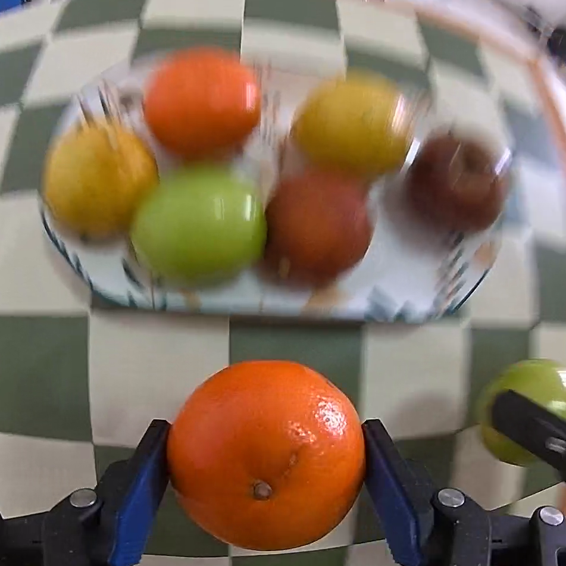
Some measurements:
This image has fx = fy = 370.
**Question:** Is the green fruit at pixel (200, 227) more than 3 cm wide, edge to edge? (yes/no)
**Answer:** yes

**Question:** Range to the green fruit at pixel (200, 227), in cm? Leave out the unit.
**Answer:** 13.9

